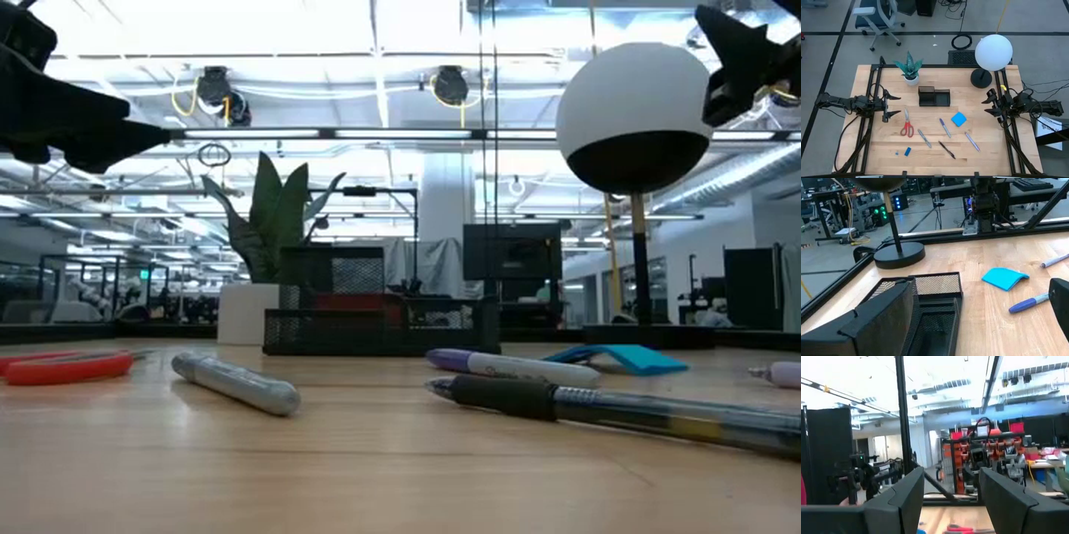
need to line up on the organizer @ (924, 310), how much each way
2.9 in left; 7.5 in down
